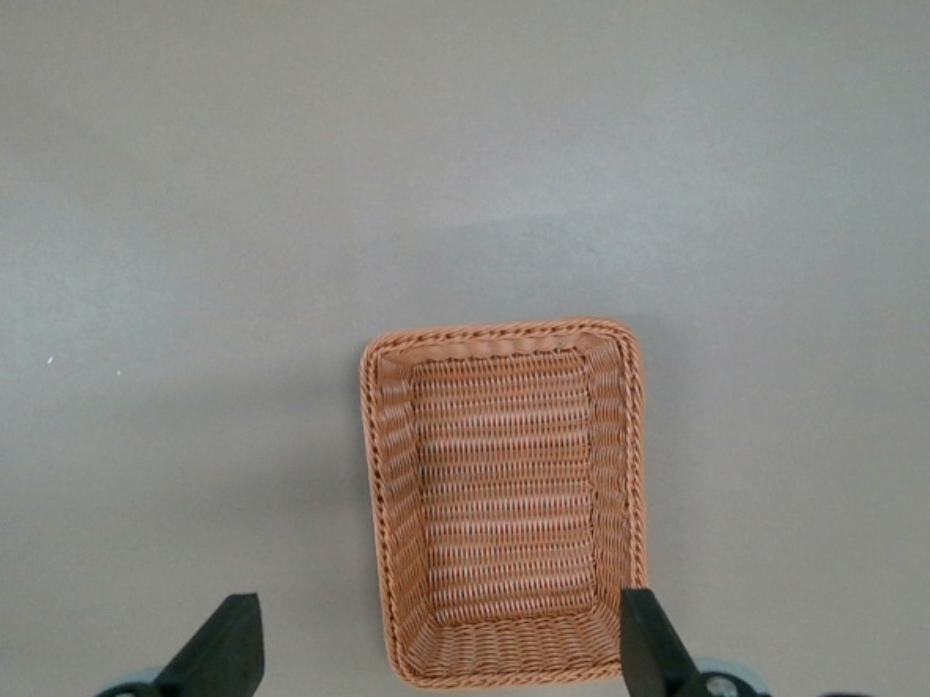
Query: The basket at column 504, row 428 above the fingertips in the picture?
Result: yes
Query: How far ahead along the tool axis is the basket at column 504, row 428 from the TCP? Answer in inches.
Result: 16.8 in
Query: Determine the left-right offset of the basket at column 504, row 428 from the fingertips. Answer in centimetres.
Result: right: 3.7 cm
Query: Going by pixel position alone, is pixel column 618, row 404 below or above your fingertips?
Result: above
